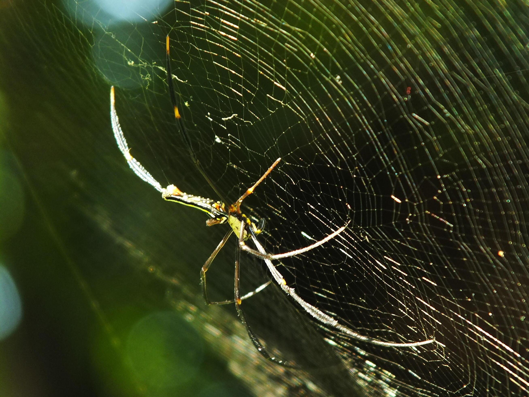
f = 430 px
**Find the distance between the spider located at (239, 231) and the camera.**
~12.9 centimetres

